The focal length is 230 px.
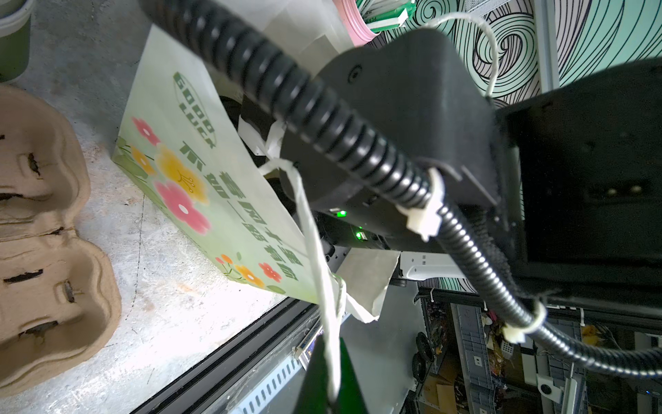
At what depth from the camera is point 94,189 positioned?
0.26 meters

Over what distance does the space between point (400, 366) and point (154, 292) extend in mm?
710

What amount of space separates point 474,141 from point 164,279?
0.35 metres

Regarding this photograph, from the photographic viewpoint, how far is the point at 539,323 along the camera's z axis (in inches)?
3.48

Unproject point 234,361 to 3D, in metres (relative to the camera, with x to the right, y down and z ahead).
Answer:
(-0.139, 0.211, 0.354)

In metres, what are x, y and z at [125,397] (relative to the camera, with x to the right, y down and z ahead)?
(-0.228, 0.196, 0.262)

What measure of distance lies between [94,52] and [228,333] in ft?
1.22

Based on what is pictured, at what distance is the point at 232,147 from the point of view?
0.11 metres

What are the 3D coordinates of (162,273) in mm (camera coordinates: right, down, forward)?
(-209, 73, 298)

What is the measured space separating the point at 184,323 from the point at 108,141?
0.754 feet

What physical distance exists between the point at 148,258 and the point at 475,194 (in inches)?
13.73

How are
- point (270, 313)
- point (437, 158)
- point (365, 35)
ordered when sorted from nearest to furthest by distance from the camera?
point (437, 158) → point (270, 313) → point (365, 35)

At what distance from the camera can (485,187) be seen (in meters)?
0.07

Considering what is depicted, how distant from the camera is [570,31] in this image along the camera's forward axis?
0.50 meters

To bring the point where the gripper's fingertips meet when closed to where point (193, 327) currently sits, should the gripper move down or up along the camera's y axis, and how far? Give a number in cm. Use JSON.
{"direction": "down", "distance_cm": 9.6}

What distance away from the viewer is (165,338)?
0.29m

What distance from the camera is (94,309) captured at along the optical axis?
216mm

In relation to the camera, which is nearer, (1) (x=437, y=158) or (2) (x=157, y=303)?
(1) (x=437, y=158)

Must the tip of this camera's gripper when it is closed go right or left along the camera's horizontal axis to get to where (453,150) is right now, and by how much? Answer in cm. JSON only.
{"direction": "right", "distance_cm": 3.5}

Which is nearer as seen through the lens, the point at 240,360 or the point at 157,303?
the point at 157,303

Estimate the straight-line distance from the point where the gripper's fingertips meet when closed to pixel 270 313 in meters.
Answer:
0.35

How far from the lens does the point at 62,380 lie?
230 millimetres

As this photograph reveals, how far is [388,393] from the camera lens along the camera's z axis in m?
0.66

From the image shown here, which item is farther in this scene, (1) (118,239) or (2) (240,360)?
(2) (240,360)

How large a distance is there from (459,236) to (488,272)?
21 millimetres

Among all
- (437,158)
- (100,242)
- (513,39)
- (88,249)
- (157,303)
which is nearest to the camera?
(437,158)

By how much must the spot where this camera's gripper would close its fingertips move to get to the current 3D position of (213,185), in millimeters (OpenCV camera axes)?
(-74, -68, 60)
